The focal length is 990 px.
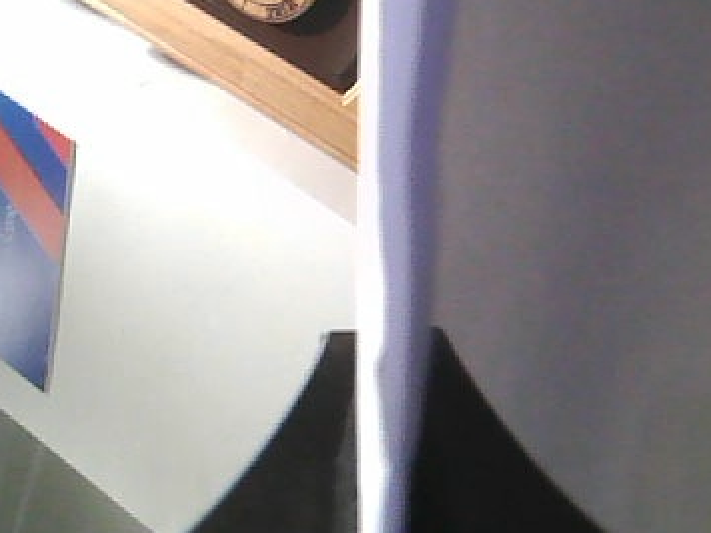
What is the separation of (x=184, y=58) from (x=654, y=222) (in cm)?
107.1

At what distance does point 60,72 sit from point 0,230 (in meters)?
0.371

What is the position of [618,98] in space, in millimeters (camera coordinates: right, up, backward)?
(64, 41, -237)

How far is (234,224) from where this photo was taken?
134.1 centimetres

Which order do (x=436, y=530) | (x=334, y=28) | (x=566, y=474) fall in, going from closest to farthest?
1. (x=436, y=530)
2. (x=566, y=474)
3. (x=334, y=28)

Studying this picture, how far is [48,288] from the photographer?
64.95 inches

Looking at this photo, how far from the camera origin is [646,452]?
257mm

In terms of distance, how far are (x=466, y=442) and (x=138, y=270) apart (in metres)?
1.447

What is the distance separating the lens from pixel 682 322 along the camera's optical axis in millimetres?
255

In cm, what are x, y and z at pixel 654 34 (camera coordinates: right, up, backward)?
(7.2, 5.6, -23.4)

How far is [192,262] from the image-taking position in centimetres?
142.4

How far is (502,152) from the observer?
243 millimetres

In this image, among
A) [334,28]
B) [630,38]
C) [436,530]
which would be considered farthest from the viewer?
[334,28]

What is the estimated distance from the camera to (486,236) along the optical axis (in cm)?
24.4

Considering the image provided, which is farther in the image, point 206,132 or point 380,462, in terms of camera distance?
point 206,132

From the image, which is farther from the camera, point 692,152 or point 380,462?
point 692,152

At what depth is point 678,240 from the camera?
24.5 cm

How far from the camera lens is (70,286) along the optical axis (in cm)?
161.5

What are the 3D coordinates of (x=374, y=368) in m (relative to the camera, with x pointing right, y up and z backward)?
(0.002, -0.011, -0.109)

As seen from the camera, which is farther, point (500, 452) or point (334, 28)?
point (334, 28)

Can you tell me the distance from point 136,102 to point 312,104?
0.960ft

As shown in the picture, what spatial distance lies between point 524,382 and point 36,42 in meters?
1.265

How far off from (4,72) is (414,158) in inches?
57.45
